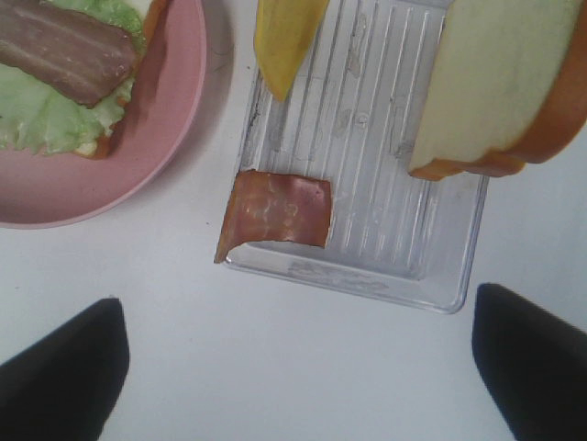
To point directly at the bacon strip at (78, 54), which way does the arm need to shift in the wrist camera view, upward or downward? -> Up.
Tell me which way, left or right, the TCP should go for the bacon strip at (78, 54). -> Left.
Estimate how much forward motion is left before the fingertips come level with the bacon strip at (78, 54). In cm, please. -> 18.2 centimetres.
